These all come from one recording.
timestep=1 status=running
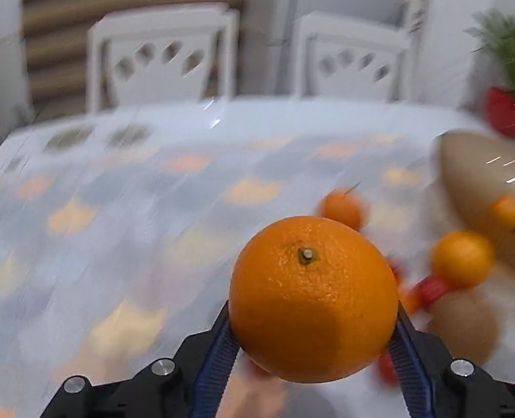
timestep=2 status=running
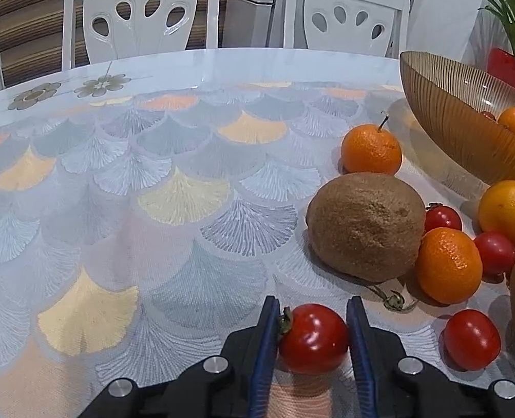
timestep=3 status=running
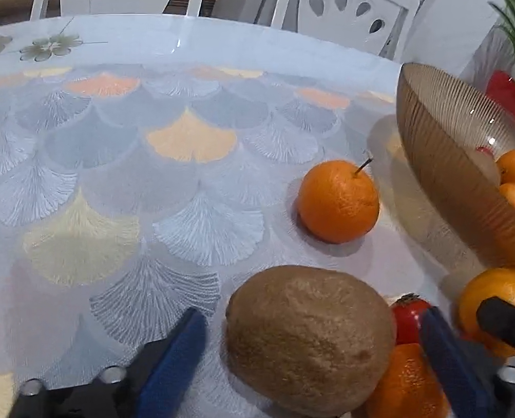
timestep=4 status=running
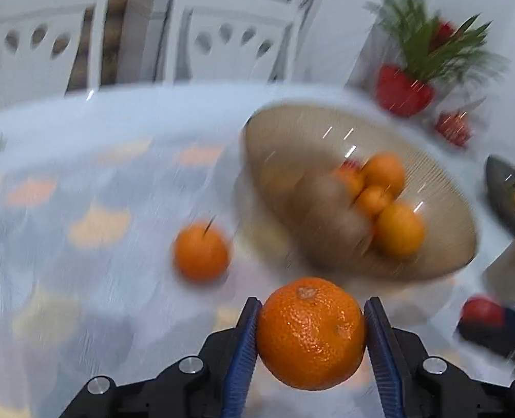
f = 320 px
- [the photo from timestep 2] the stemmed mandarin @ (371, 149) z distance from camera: 7.9 inches
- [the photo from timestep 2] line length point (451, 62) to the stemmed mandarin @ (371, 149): 10.1 inches
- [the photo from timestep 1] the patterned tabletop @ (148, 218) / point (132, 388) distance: 9.3 inches
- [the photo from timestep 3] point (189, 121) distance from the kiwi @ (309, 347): 6.4 inches
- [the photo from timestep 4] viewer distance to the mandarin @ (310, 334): 3.6 inches
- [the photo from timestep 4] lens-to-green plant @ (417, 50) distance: 23.8 inches
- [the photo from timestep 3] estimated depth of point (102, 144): 6.5 inches
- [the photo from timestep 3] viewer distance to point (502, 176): 9.7 inches
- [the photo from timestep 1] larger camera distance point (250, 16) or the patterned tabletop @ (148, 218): Point (250, 16)
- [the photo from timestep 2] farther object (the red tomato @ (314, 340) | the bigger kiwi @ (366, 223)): The bigger kiwi
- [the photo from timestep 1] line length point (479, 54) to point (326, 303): 35.0 inches
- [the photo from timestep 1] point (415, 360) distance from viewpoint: 2.7 inches
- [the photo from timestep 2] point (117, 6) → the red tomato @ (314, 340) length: 30.1 inches
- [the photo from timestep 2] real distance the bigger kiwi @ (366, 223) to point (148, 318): 4.2 inches
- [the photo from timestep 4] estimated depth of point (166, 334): 8.0 inches
